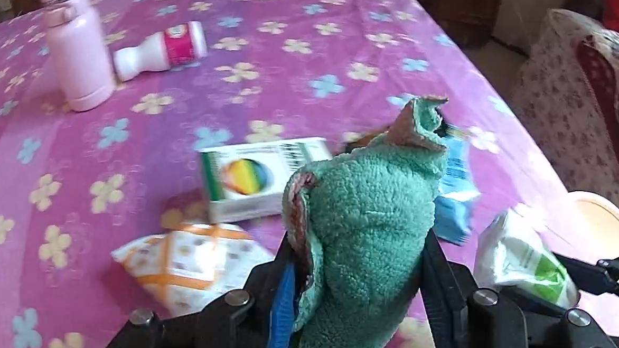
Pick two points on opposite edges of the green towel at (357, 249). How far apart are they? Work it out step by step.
Physical size ≈ 4.5 cm
Endpoints: (287, 233), (420, 264)
Size in pixels = √((420 - 287)² + (264 - 233)²) = 137 px
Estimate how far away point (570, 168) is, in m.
0.82
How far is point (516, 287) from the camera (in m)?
0.15
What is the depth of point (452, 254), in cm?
24.8
